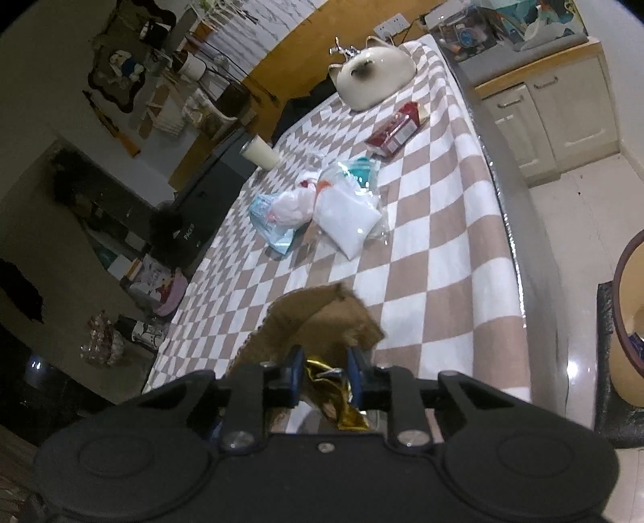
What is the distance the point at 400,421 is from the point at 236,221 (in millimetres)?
765

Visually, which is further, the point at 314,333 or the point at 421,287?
the point at 421,287

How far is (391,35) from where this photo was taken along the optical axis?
108.7 centimetres

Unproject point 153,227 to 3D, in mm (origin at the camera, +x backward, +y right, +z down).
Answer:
(-2096, -1403, -413)

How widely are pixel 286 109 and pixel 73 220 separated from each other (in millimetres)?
2304

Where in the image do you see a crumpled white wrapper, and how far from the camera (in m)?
(291,205), 0.343 m

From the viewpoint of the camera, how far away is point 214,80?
1442 millimetres

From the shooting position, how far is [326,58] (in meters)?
1.272

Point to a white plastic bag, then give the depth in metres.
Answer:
(345, 217), 0.296 metres

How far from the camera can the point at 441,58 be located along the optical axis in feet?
1.443

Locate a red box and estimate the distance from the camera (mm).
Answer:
(397, 128), 344 mm

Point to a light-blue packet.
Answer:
[269, 229]

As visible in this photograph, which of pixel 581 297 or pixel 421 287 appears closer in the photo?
pixel 421 287

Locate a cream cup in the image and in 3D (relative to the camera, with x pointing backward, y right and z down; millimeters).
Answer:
(259, 153), at (-782, -194, -356)

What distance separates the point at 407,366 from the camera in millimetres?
187

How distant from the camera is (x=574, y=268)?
737mm

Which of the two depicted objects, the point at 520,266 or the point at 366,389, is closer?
the point at 366,389

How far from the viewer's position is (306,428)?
0.215 metres

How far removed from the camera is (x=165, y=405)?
0.069 meters

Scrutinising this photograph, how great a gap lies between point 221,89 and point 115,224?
1.450 m

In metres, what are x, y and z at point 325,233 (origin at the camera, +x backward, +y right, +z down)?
(-0.335, -0.003, -0.051)

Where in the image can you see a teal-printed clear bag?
[362, 169]

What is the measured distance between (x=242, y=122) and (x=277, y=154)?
109.9 cm
